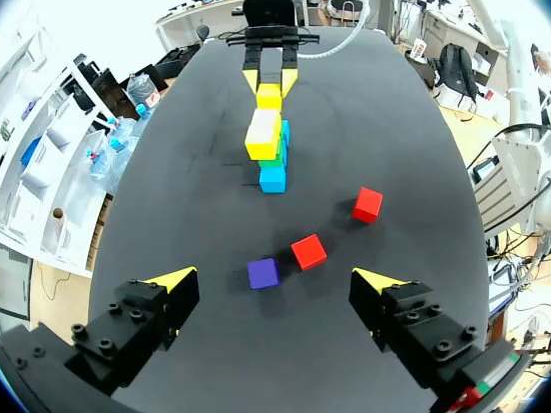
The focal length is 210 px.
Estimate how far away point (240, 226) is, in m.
0.281
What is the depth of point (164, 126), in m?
0.416
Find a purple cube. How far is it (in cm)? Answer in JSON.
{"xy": [261, 273], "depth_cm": 22.0}
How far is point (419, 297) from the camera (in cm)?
6.0
